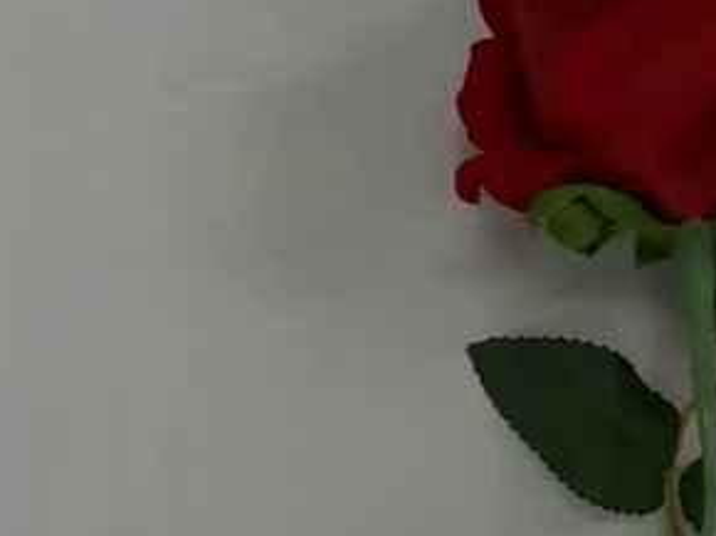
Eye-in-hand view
1. Poking the serrated leaf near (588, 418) so it moves away from the image's vertical centre line: right or left side?
(a) left
(b) right
(a)
2. With pixel x increasing to the right, is the image centre's x minus the serrated leaf's x-coordinate positive or negative?
(a) negative
(b) positive
(a)
